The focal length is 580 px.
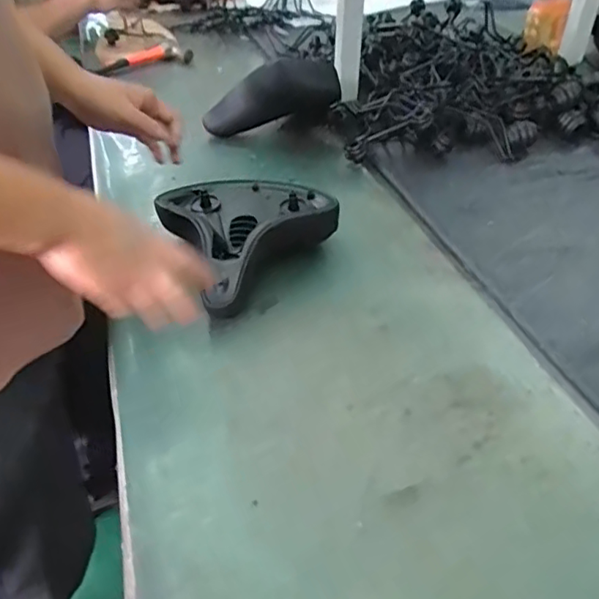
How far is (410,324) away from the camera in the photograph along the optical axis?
0.707 meters

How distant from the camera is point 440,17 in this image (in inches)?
55.00

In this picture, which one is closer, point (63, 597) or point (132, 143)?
point (63, 597)

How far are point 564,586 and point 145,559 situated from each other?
1.126 feet

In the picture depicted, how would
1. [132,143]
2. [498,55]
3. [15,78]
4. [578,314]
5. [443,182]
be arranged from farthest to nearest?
[498,55] > [132,143] > [443,182] > [578,314] > [15,78]

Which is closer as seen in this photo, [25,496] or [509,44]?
[25,496]

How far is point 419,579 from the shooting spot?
479 millimetres

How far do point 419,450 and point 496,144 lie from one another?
0.656 m

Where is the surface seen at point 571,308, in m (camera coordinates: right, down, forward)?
(0.326, 0.011, 0.700)

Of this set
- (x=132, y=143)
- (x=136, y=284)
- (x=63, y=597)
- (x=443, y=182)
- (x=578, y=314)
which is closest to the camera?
(x=136, y=284)

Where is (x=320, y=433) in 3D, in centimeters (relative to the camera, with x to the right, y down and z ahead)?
(2.1, 13.4, 58.0)

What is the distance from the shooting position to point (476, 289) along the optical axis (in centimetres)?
74.9

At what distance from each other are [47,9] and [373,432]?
1034 mm

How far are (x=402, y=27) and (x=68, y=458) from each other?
42.99 inches

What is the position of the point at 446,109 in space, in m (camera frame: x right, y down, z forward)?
(0.264, -0.342, 1.051)

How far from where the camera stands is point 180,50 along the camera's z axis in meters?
1.357

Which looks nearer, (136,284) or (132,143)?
(136,284)

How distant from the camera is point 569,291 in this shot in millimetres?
725

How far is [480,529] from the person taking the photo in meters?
0.512

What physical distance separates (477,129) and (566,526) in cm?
71.2

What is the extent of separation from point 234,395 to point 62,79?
1.337 feet

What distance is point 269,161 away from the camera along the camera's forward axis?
1084mm

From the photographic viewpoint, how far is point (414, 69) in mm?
1179
